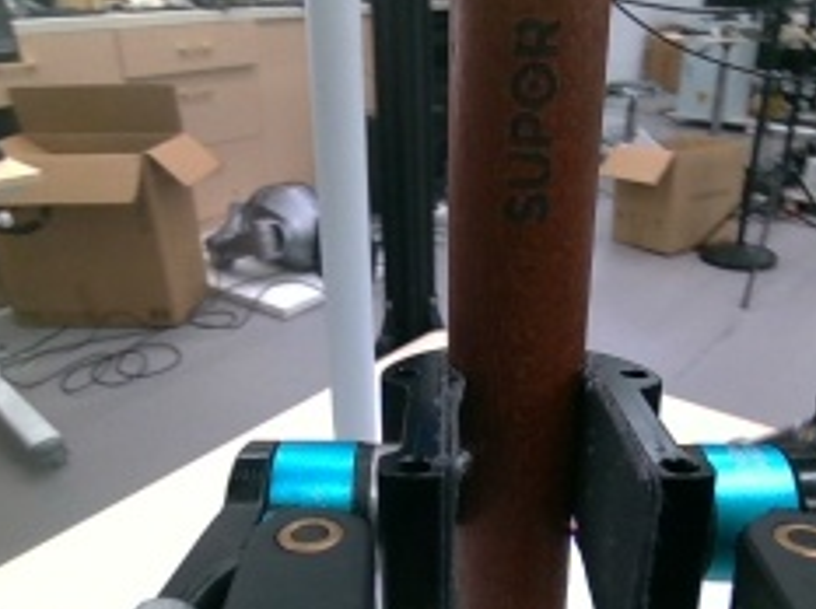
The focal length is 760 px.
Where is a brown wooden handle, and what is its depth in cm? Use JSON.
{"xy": [530, 5], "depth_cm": 7.9}
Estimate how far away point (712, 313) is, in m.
2.404
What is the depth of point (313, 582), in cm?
6.5
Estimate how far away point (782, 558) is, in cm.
6.9
